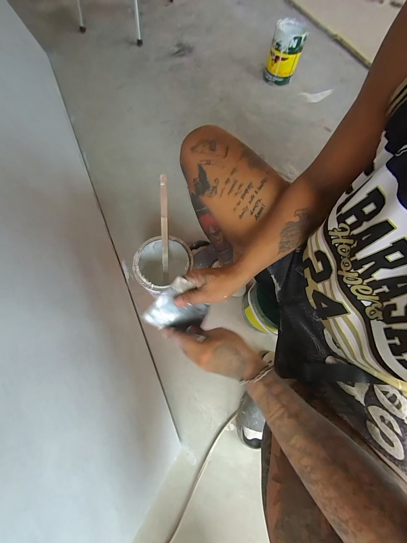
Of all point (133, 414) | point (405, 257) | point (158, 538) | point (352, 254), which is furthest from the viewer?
point (158, 538)

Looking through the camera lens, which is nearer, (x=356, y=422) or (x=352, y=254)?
(x=352, y=254)

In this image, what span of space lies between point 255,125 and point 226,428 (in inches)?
53.43

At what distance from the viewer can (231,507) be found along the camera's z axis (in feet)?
1.848

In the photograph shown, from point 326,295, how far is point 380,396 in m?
0.166

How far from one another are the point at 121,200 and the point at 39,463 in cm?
87.2

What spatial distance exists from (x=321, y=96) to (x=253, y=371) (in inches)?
65.37

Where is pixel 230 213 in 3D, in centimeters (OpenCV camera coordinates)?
(5.7, -12.3, 44.1)

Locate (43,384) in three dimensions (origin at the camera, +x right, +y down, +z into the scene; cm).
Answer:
(-24.0, 16.9, 31.0)

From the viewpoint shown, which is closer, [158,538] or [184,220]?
[158,538]

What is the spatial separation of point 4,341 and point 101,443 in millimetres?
234

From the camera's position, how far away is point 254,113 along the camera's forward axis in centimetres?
116.5

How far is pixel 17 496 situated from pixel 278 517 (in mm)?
313

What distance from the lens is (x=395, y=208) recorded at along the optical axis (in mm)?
190

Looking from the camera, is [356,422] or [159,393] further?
[159,393]

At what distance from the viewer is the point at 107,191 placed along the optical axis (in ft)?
3.007

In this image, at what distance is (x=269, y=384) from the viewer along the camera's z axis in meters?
0.294

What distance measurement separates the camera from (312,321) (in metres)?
0.371

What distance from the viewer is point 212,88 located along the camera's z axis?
4.013ft

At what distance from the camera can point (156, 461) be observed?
0.464 m

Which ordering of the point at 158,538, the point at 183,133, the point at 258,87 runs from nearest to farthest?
1. the point at 158,538
2. the point at 183,133
3. the point at 258,87

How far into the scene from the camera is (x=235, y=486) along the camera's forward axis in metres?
0.580

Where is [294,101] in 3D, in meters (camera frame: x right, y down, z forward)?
(0.549, -1.029, 1.252)
